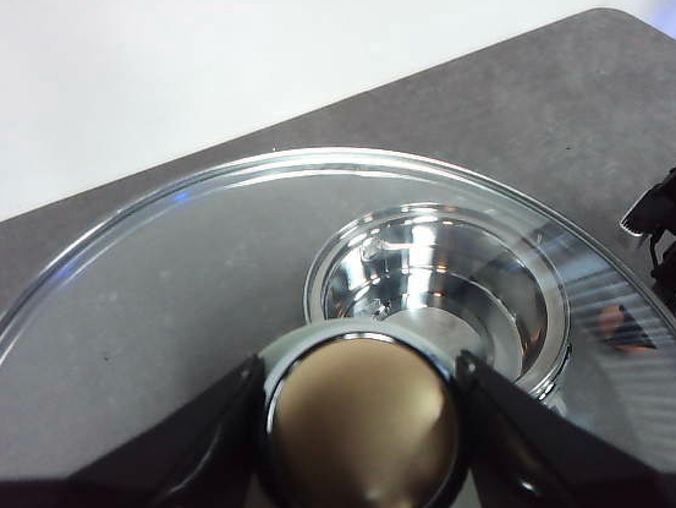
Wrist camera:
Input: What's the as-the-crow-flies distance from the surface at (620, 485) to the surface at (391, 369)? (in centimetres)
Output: ~5.3 cm
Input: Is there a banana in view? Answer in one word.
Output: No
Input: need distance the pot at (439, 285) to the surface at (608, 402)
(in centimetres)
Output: ~20.1 cm
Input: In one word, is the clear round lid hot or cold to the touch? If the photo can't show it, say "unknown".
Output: Unknown
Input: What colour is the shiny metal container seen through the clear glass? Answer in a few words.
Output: Shiny silver
